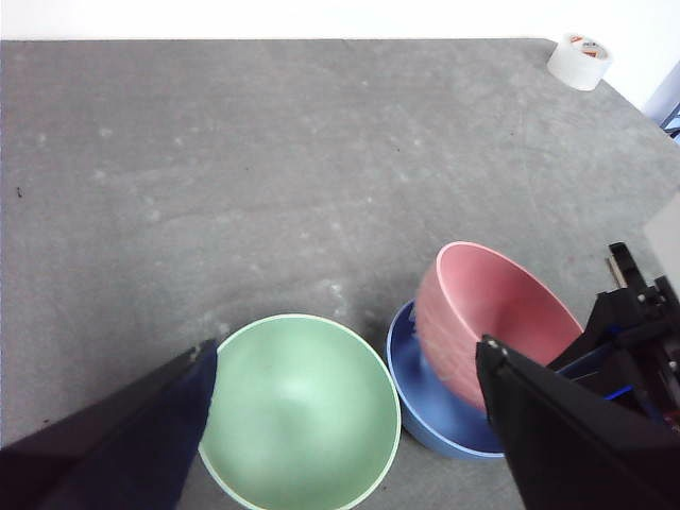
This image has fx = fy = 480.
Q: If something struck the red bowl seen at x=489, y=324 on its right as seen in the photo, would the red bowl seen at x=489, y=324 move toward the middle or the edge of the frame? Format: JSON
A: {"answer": "the middle"}
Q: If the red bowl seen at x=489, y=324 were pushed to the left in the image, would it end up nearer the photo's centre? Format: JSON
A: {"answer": "yes"}
